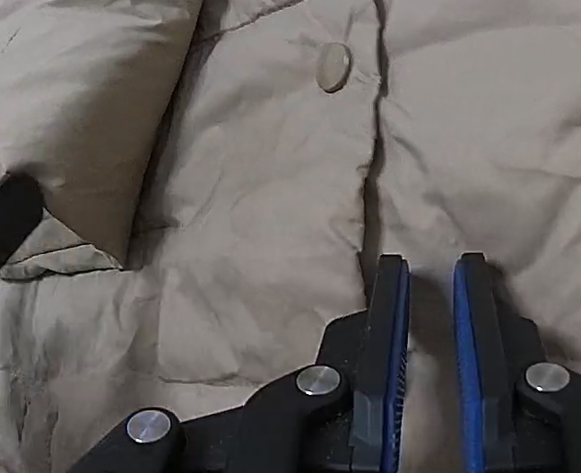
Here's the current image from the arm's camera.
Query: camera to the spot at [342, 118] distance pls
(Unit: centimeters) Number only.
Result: 14
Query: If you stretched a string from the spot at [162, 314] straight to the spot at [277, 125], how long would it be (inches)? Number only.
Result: 3
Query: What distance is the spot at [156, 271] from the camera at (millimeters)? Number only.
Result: 187
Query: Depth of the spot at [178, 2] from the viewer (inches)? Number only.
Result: 7
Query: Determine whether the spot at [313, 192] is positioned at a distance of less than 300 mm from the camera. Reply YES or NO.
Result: YES.
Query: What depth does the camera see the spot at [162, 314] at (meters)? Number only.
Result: 0.19
